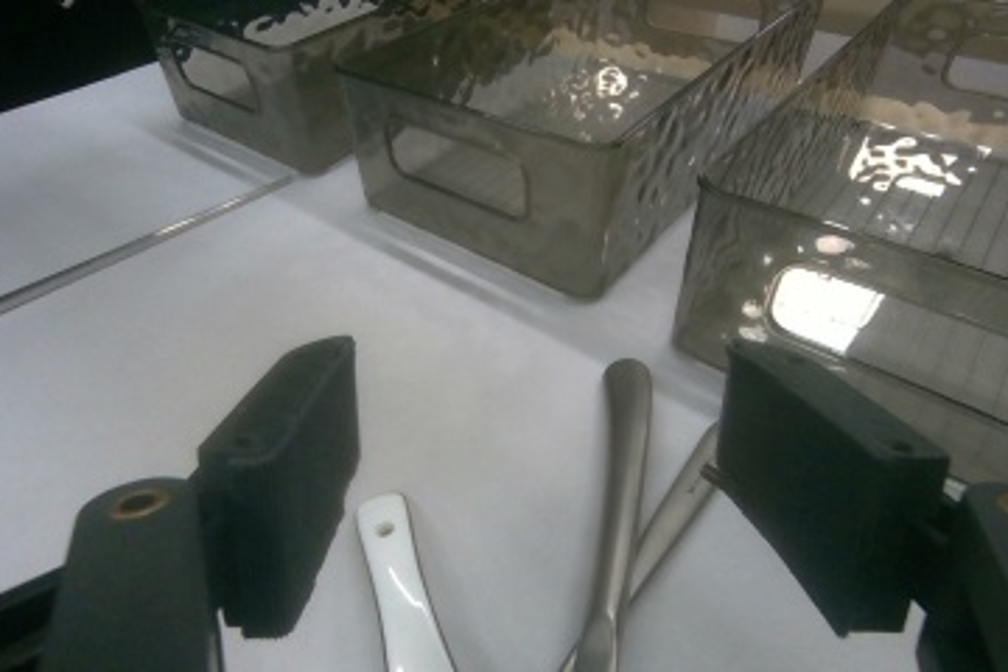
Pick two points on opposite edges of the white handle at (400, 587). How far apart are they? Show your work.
Physical size ≈ 1.4 cm
Edges: (375, 595), (421, 582)
Size in pixels = √((421 − 375)² + (595 − 582)²) = 48 px
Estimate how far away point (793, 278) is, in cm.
19.8
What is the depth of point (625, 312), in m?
0.272
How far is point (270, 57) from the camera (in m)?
0.323
